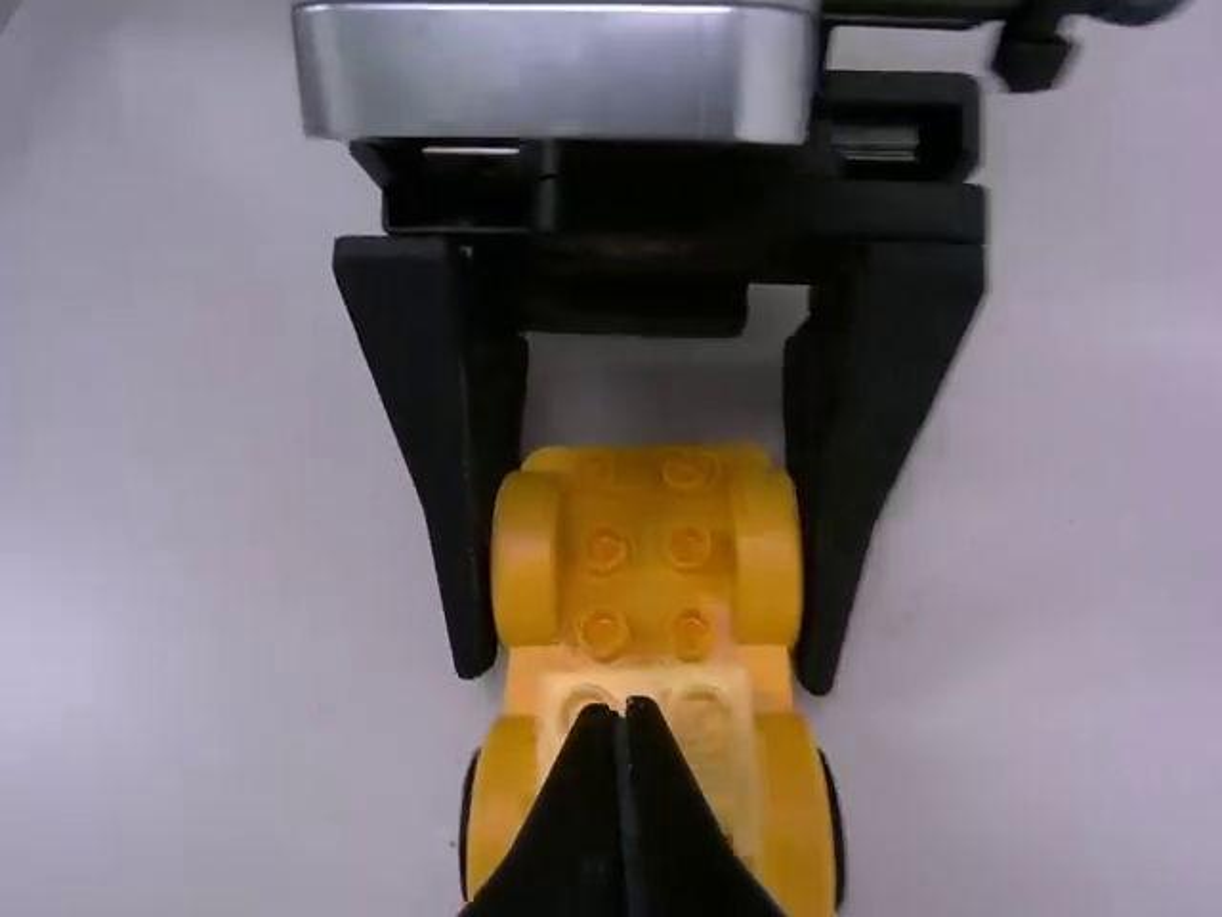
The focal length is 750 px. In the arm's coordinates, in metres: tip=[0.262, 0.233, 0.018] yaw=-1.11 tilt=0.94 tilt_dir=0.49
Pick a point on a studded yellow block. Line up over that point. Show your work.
Studded yellow block: pixel (646, 564)
Where the gripper would land: (631, 785)
Offset right in the image ~ 0.004 m
Offset up in the image ~ 0.034 m
Image right, in the arm's axes = (cos(yaw), sin(yaw)) = (cos(-1.11), sin(-1.11)) = (0.445, -0.896)
Image up, in the arm's axes = (-sin(yaw), cos(yaw)) = (0.896, 0.445)
Move = offset right * image right + offset up * image up = 0.004 * (0.445, -0.896) + 0.034 * (0.896, 0.445) = (0.032, 0.012) m
Target = tip + move = (0.262, 0.233) + (0.032, 0.012) = (0.294, 0.245) m
Distance to move = sqrt(0.032**2 + 0.012**2) = 0.034 m
Lined up to begin with (within 0.02 m)? 0.034 >= 0.02, so no
